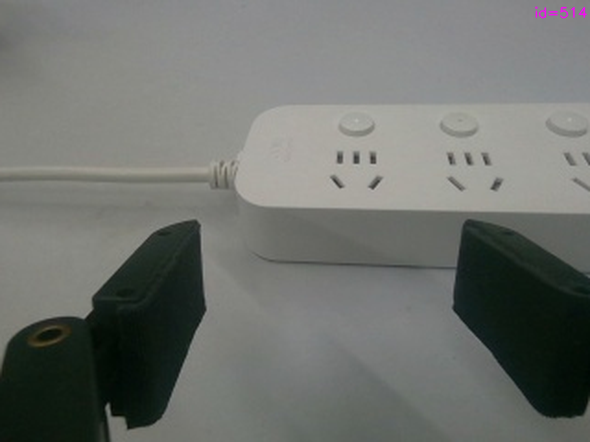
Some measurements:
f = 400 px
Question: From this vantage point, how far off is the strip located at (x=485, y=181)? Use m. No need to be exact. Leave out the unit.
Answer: 0.14

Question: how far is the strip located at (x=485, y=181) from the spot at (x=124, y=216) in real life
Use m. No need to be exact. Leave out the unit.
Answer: 0.15

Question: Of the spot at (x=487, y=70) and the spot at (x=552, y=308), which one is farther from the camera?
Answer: spot at (x=487, y=70)

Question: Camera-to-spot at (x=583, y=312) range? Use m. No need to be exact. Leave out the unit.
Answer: 0.07

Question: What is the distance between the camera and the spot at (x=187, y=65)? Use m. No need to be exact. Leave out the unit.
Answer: 0.29

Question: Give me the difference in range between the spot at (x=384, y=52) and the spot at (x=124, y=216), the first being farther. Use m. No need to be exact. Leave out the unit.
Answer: 0.10

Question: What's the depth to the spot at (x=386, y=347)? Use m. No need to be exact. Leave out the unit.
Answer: 0.14

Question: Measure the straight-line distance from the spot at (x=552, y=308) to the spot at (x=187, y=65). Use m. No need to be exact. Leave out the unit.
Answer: 0.28

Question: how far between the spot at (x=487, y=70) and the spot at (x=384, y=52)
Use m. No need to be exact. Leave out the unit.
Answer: 0.07

